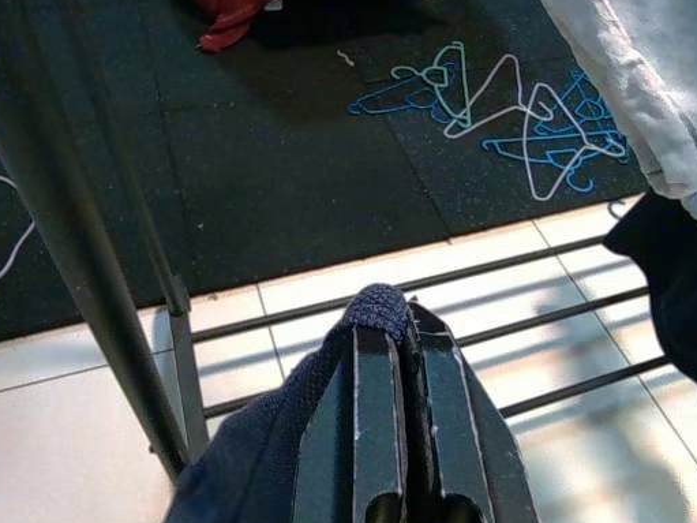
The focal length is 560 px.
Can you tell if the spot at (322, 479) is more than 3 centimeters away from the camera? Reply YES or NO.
YES
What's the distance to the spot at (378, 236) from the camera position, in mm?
1007
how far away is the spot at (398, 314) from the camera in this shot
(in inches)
3.7
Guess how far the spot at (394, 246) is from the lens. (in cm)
100.0
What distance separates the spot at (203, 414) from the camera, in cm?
67.7
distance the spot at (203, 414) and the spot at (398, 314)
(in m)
0.635
